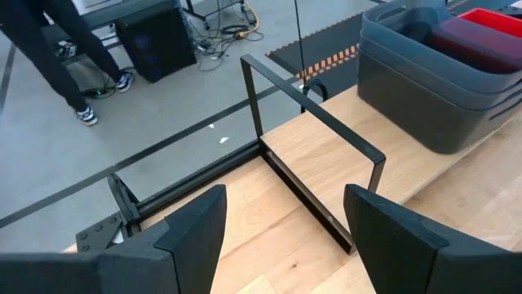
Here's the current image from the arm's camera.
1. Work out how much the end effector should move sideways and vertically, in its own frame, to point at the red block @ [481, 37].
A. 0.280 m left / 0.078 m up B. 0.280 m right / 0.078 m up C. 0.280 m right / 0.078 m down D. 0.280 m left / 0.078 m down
B. 0.280 m right / 0.078 m up
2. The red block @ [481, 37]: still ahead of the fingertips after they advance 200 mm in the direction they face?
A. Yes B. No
A. Yes
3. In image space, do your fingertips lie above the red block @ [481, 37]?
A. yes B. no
B. no
